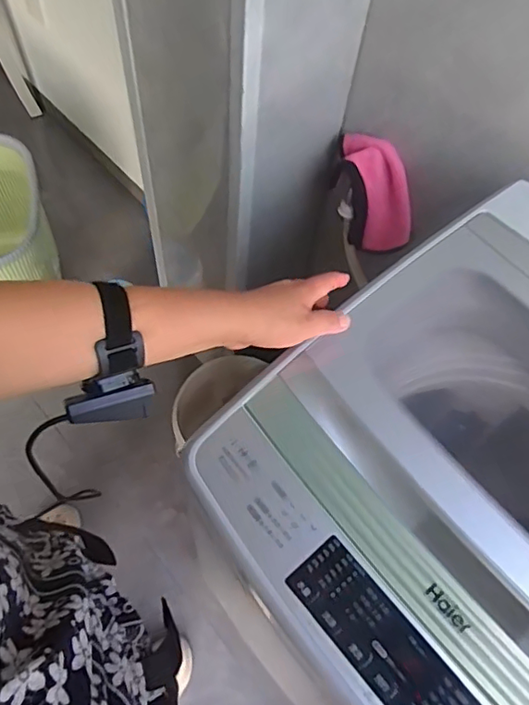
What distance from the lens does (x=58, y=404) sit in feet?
4.823

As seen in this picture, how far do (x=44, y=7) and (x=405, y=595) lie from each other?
70.57 inches

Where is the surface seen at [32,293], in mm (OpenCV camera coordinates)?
(-161, -41, 388)

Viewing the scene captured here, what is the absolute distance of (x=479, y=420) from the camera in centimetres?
85.1

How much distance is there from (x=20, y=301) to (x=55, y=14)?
158.9cm

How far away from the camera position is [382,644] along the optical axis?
0.437 metres

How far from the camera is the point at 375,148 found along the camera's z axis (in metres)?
0.849

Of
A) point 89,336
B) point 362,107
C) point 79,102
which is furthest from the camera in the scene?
point 79,102

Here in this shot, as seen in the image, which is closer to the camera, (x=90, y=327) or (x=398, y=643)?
(x=90, y=327)

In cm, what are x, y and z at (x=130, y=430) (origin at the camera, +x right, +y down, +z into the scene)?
(-33.5, 19.6, 139.9)

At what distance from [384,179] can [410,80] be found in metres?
0.158

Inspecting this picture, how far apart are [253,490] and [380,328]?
0.214m

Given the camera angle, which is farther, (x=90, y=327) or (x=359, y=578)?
(x=359, y=578)

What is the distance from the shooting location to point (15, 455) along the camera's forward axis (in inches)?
57.10

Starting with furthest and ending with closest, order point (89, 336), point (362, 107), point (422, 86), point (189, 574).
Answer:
1. point (189, 574)
2. point (362, 107)
3. point (422, 86)
4. point (89, 336)

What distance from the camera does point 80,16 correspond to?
158.5 cm

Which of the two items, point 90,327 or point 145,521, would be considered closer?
point 90,327

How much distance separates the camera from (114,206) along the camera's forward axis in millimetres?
1874

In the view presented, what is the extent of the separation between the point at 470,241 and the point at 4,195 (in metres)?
1.338

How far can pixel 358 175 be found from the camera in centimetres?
86.1

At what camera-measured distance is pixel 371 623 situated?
17.44 inches

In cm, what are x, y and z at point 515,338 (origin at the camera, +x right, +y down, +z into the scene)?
(27.2, -1.6, 60.6)

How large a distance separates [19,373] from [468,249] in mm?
440
